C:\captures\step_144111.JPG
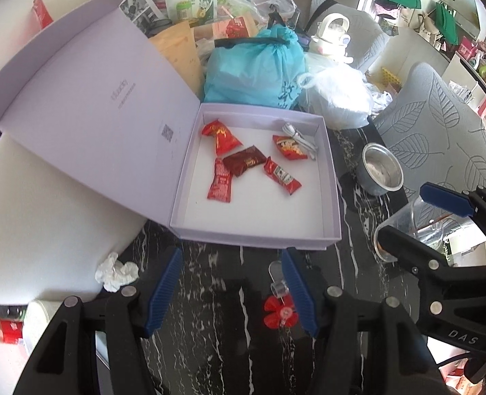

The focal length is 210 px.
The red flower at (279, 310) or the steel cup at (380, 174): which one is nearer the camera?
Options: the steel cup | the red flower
the red flower
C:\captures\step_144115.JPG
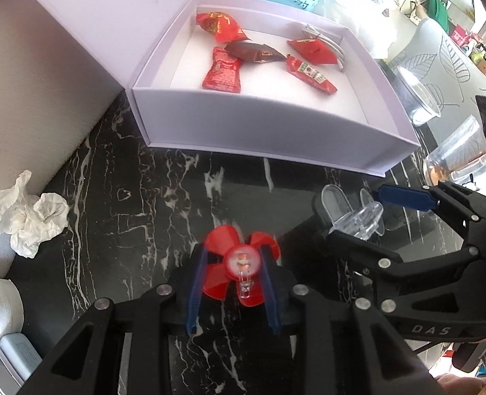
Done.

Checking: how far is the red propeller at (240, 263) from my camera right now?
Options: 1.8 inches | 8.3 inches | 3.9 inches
3.9 inches
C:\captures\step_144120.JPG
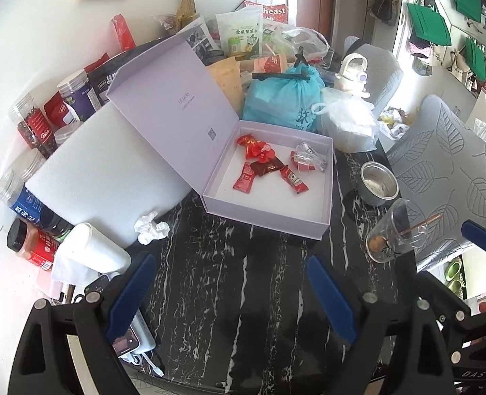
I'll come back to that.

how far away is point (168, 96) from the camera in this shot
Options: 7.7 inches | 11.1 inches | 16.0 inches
11.1 inches
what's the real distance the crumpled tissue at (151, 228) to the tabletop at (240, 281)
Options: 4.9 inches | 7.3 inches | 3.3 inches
7.3 inches
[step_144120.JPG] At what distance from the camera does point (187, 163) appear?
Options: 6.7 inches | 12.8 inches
12.8 inches
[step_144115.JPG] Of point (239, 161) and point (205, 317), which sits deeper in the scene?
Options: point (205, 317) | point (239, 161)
point (239, 161)
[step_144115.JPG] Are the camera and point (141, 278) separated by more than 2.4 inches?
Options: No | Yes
Yes
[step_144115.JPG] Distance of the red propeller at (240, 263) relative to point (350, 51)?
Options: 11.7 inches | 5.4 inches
11.7 inches
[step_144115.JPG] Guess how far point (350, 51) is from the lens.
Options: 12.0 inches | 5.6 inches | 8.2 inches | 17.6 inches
8.2 inches
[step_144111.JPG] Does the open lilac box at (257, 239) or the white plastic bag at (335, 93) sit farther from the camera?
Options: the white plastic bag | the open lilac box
the white plastic bag
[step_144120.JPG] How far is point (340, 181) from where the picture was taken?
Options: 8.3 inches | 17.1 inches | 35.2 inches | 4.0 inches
17.1 inches
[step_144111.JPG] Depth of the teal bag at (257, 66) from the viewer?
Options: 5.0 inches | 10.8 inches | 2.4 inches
10.8 inches
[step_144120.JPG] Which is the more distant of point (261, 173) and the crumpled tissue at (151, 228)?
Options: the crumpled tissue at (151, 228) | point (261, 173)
point (261, 173)
